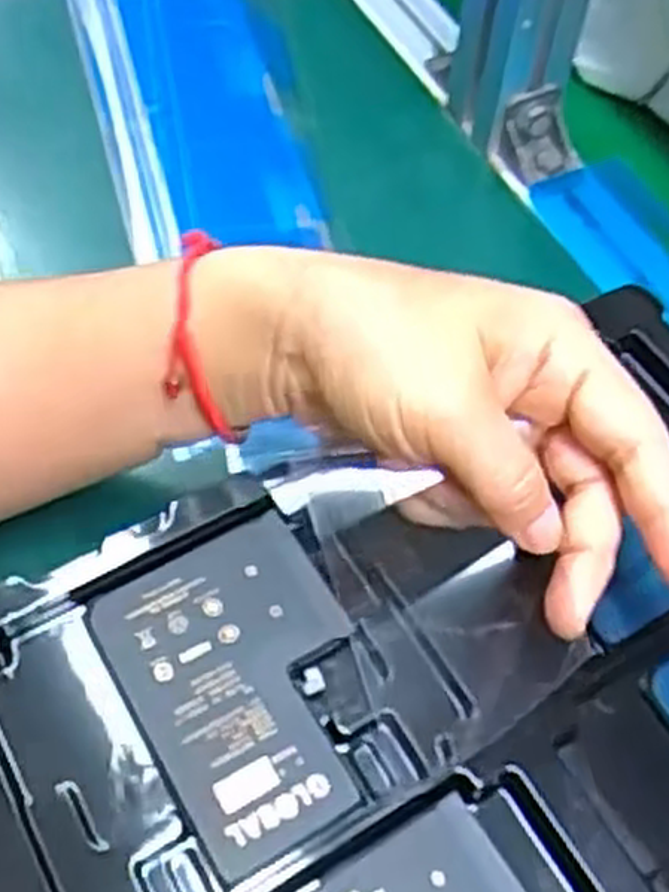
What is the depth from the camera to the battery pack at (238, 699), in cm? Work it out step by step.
Opposite edges: (179, 555), (322, 830)
Physical span across the line of sight ≈ 8.9 cm
Apparent span = sqrt((322 - 179)^2 + (830 - 555)^2) = 310 px
Focal length ≈ 1100 px
Depth = focal length * physical span / apparent span = 1100 * 8.9 / 310 = 31.6 cm
